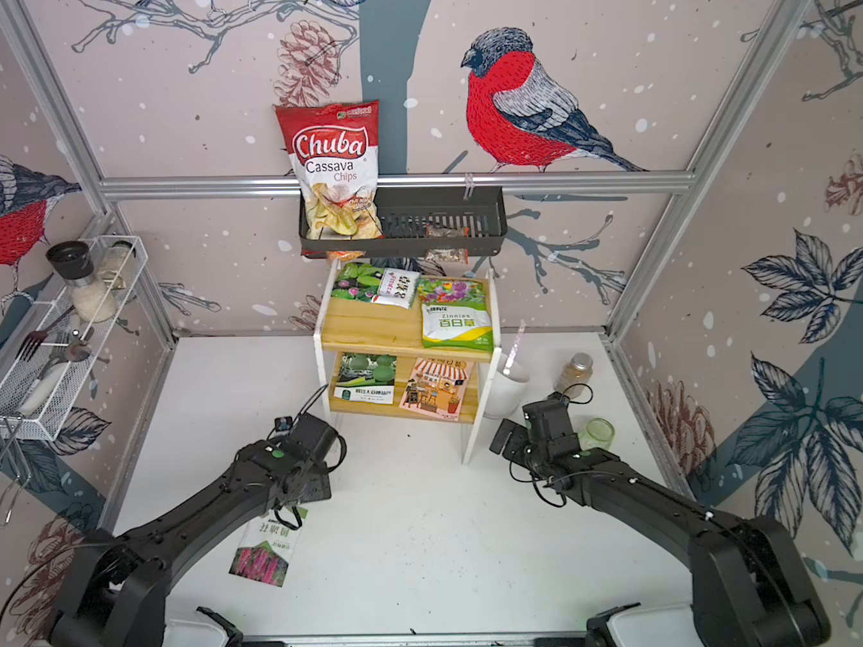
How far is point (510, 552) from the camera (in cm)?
87.6
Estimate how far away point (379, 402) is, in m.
0.894
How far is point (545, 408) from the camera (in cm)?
70.7
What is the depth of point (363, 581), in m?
0.838
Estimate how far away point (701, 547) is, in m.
0.446
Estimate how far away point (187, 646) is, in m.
0.560
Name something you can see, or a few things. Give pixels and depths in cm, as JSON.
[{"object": "pink shop picture packet", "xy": [438, 388], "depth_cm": 91.0}, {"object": "wooden two-tier shelf", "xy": [399, 345], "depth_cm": 75.5}, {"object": "pink straw spoon", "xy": [510, 360], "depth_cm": 103.5}, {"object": "white cup", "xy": [519, 373], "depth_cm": 102.8}, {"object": "dark green lower seed bag", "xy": [370, 379], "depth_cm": 92.9}]
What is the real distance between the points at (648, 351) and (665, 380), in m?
0.101
